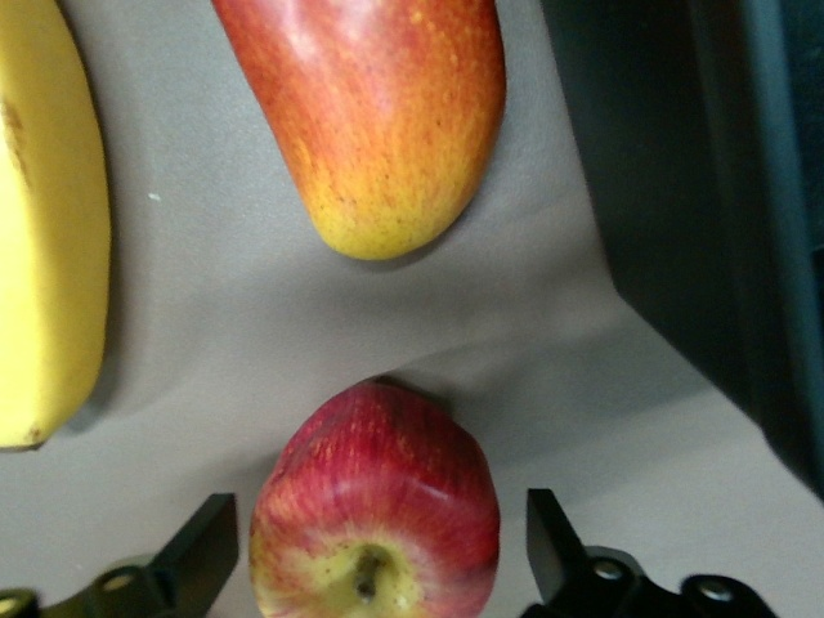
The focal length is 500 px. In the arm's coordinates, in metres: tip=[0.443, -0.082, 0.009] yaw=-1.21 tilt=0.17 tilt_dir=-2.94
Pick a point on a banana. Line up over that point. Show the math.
Banana: pixel (56, 231)
Where the gripper would land: (384, 503)
Gap right in the image ~ -0.085 m
Gap up in the image ~ 0.091 m
Image right, in the arm's axes = (cos(yaw), sin(yaw)) = (cos(-1.21), sin(-1.21)) = (0.353, -0.936)
Image up, in the arm's axes = (-sin(yaw), cos(yaw)) = (0.936, 0.353)
Move = gap right * image right + gap up * image up = -0.085 * (0.353, -0.936) + 0.091 * (0.936, 0.353) = (0.055, 0.112) m
Goal = tip + move = (0.443, -0.082) + (0.055, 0.112) = (0.498, 0.030) m
Distance to move = sqrt(0.055**2 + 0.112**2) = 0.125 m
Lined up to begin with (within 0.02 m)? 0.125 >= 0.02, so no
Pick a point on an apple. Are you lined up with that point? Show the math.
Apple: pixel (376, 518)
Where the gripper would land: (384, 503)
Gap right in the image ~ 0.004 m
Gap up in the image ~ 0.026 m, ignoring height (the point only appears below the landing spot because of the viewpoint)
Image right, in the arm's axes = (cos(yaw), sin(yaw)) = (cos(-1.21), sin(-1.21)) = (0.353, -0.936)
Image up, in the arm's axes = (-sin(yaw), cos(yaw)) = (0.936, 0.353)
Move = gap right * image right + gap up * image up = 0.004 * (0.353, -0.936) + 0.026 * (0.936, 0.353) = (0.026, 0.005) m
Goal = tip + move = (0.443, -0.082) + (0.026, 0.005) = (0.469, -0.077) m
Distance to move = sqrt(0.026**2 + 0.005**2) = 0.026 m
Lined up (within 0.02 m)? 0.026 >= 0.02, so no
